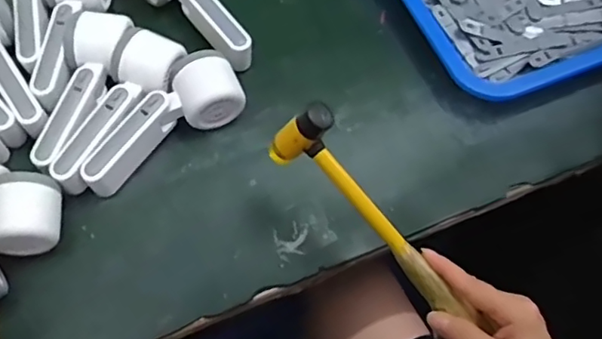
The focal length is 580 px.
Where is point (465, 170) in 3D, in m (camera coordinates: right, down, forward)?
(0.155, 0.001, 0.552)

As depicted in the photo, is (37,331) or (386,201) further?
(386,201)

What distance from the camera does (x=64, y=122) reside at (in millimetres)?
514

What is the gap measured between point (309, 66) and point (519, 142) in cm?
22.0

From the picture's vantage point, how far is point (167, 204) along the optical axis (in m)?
0.519

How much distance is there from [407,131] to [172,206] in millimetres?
235

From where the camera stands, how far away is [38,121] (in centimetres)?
52.8

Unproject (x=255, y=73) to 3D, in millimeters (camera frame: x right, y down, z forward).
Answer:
(-48, -100, 601)

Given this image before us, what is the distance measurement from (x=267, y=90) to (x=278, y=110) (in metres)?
0.028

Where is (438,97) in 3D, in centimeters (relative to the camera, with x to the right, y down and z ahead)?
(13.8, -7.2, 58.6)

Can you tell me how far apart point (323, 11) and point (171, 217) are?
0.933ft

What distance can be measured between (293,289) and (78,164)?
21.5 centimetres

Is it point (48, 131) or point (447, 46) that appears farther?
point (447, 46)

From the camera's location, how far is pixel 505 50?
58.9 cm

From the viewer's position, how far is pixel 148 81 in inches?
20.86

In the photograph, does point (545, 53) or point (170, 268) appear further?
point (545, 53)

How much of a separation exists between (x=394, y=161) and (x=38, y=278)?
33.5 centimetres

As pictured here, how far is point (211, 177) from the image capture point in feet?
1.760

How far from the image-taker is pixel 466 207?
539mm

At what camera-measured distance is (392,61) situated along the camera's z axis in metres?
0.608

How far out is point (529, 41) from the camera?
595 millimetres
